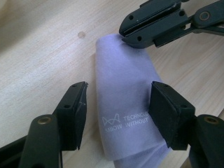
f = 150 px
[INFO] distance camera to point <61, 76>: 120 millimetres
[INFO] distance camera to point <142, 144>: 84 millimetres
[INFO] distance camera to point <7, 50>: 109 millimetres
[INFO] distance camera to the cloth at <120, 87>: 89 millimetres
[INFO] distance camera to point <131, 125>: 86 millimetres
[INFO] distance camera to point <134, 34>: 98 millimetres
